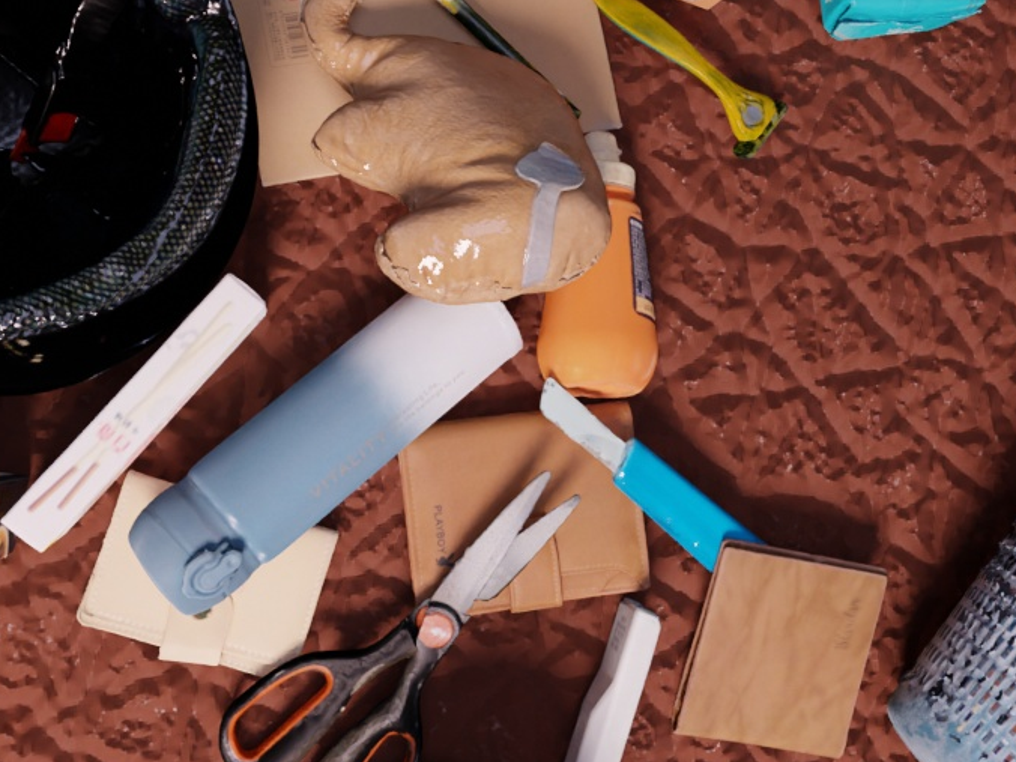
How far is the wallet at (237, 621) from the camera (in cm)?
72.1
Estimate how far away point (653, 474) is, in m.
0.749
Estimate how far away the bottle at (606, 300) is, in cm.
76.8
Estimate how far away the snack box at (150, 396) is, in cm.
69.4
